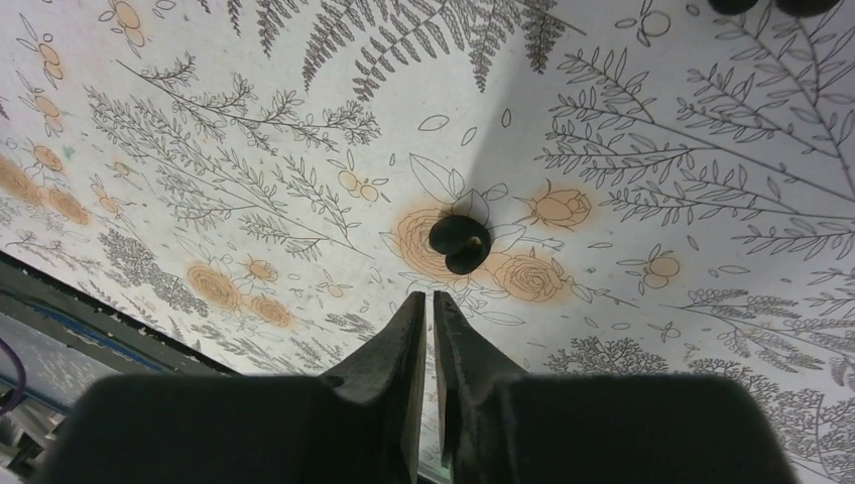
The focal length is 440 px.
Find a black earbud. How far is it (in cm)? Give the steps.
Position in the image: (458, 237)
Edge pixels: (444, 219), (479, 264)
Apparent size = sqrt((479 - 444)^2 + (264 - 219)^2) = 57 px
True size ≈ 2.4 cm
Depth = focal length * true size / apparent size = 440 * 2.4 / 57 = 18.5 cm
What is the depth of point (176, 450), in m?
0.03
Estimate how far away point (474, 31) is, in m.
0.13
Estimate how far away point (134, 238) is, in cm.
27.5
